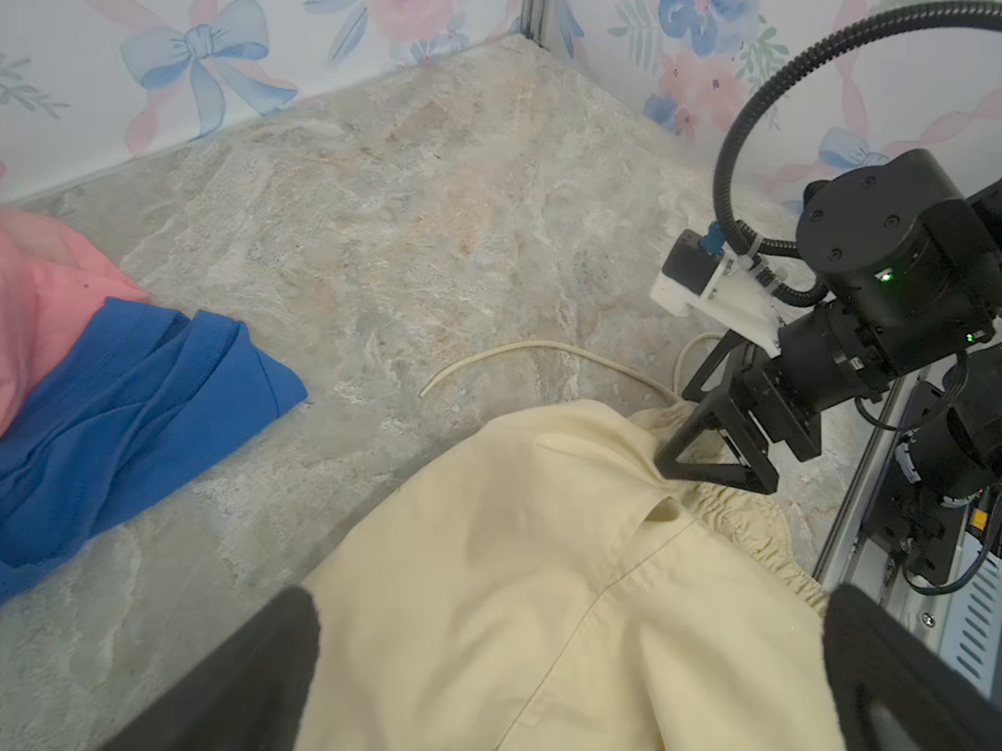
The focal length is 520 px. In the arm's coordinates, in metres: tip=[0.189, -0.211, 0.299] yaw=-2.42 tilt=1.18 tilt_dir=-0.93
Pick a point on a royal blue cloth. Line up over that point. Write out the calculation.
Royal blue cloth: at (160, 391)
Spot straight below the gripper: (487, 727)
Error right in the picture ≈ -0.241 m
Error up in the picture ≈ 0.179 m
Picture right, in the arm's axes = (cos(yaw), sin(yaw)) = (cos(-2.42), sin(-2.42)) = (-0.751, -0.661)
Picture up, in the arm's axes = (-sin(yaw), cos(yaw)) = (0.661, -0.751)
Move = error right * picture right + error up * picture up = -0.241 * (-0.751, -0.661) + 0.179 * (0.661, -0.751) = (0.299, 0.025) m
Target = tip + move = (0.189, -0.211) + (0.299, 0.025) = (0.488, -0.186) m
Distance to move = sqrt(0.299^2 + 0.025^2) = 0.300 m
Lined up before the move (within 0.02 m)? 0.300 >= 0.02, so no
